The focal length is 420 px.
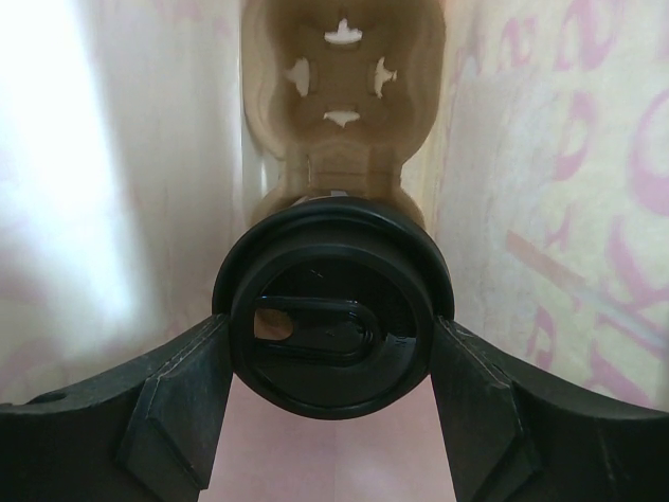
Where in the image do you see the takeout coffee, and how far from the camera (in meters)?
[332, 307], 0.135 meters

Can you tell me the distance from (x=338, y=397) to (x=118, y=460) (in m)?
0.092

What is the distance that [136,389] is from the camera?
0.247 feet

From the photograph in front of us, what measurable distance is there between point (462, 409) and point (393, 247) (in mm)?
54

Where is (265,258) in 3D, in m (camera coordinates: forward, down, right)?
(0.132, 0.003, -0.022)

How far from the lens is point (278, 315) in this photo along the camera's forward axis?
0.143 metres

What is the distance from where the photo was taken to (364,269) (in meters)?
0.132

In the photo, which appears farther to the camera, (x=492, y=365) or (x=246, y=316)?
(x=246, y=316)

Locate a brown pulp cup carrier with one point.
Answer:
[340,72]

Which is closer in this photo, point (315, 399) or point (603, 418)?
point (603, 418)

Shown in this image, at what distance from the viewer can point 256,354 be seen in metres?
0.142

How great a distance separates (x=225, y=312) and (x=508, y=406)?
99 mm

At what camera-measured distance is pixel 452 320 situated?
0.140 m

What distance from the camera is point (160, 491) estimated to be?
79 mm

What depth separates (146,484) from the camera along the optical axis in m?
0.073

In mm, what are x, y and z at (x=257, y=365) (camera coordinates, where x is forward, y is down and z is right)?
(143, 40, -26)

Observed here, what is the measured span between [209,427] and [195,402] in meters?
0.015

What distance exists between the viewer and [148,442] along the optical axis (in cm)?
7.4

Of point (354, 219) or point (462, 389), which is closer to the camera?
point (462, 389)
